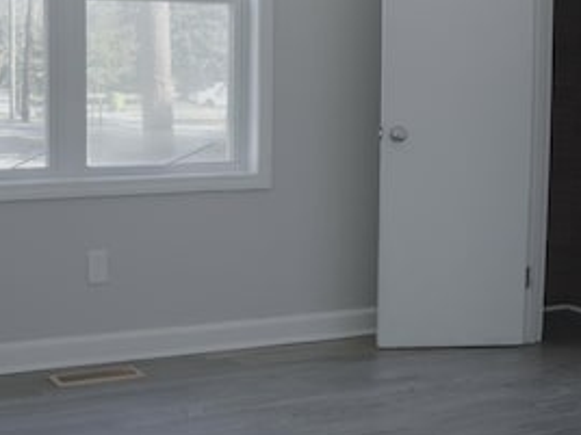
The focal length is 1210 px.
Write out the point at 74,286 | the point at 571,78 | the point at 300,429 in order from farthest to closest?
the point at 571,78, the point at 74,286, the point at 300,429

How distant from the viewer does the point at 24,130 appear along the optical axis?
15.2ft

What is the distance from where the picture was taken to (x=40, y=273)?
4609mm

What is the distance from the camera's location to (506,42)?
5.13m

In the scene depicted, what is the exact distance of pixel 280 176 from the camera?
511cm

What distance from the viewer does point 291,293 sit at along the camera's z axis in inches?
205

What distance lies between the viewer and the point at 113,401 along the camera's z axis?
165 inches

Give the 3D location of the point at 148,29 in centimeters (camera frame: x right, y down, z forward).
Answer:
(-57, -76, 483)

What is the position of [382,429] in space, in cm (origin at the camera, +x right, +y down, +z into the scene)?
(30, 69, 396)

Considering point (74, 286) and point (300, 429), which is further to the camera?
point (74, 286)

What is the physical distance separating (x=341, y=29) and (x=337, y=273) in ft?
3.46

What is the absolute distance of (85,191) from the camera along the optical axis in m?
4.66

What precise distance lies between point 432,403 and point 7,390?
1.52 m

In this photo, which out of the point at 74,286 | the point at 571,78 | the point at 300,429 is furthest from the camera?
the point at 571,78

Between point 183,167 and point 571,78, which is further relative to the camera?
point 571,78

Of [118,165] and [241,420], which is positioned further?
[118,165]

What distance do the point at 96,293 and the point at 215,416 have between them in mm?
929

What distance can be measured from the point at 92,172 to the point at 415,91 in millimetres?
1380

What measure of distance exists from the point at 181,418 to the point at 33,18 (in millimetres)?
1658

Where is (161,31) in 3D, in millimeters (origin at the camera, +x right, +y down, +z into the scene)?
(-522, -753, 4870)

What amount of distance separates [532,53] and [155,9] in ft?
5.25

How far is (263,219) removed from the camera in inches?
201

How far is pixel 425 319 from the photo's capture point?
203 inches
